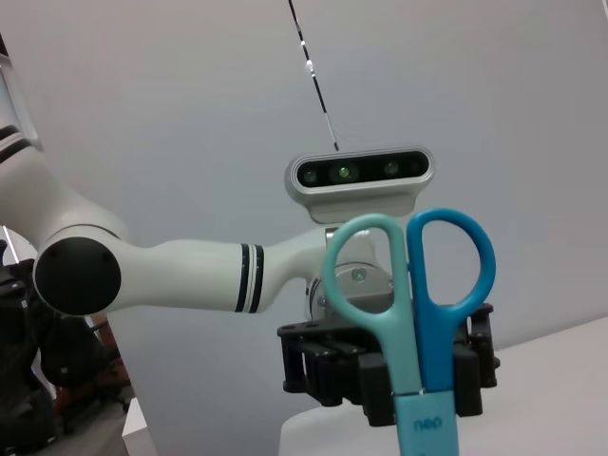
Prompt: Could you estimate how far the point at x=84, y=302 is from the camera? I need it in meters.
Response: about 0.440 meters

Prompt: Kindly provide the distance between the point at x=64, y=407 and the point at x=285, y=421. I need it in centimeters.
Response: about 391.0 centimeters

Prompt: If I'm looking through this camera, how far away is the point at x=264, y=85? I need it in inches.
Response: about 31.1 inches

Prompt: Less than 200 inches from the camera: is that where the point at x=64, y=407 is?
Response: yes

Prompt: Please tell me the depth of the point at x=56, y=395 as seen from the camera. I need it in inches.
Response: about 164.5 inches

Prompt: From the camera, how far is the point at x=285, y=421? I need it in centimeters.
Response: about 84.0 centimeters

